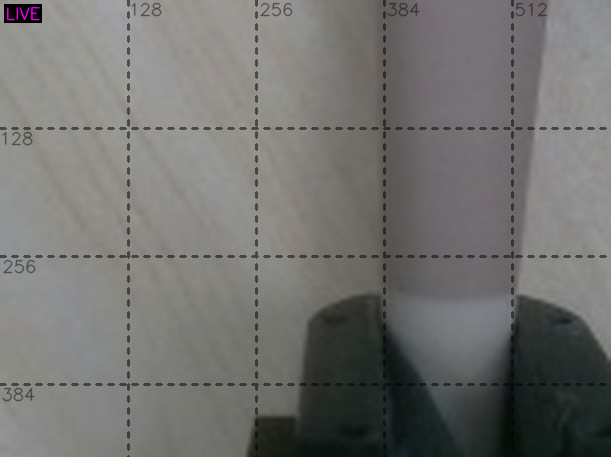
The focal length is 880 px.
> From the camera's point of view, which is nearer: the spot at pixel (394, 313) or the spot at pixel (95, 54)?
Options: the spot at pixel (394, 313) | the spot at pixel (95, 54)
the spot at pixel (394, 313)
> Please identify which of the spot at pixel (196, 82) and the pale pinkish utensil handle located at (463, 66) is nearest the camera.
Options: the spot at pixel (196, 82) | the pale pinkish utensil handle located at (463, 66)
the pale pinkish utensil handle located at (463, 66)
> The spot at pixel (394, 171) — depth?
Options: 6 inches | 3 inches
3 inches
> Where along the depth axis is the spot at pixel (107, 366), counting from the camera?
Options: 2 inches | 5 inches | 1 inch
5 inches
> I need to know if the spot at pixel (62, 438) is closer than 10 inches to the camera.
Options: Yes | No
Yes
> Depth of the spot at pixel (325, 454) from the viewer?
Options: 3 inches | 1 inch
3 inches
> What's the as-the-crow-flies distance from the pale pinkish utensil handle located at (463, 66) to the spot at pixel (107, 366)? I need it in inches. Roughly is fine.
3 inches
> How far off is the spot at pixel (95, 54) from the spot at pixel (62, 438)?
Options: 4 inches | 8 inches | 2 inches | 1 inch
2 inches
